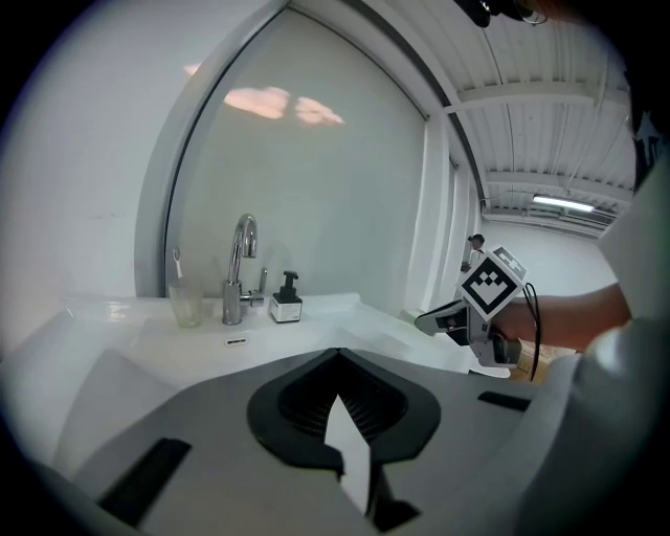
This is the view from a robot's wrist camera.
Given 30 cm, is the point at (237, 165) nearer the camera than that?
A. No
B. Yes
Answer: A. No
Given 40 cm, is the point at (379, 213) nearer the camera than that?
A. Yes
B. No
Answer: B. No
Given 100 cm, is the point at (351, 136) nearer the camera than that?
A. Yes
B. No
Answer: A. Yes
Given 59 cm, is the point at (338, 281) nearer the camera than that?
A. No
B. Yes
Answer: A. No
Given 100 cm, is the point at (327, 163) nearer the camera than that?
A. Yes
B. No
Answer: A. Yes
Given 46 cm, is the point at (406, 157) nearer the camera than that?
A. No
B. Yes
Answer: A. No
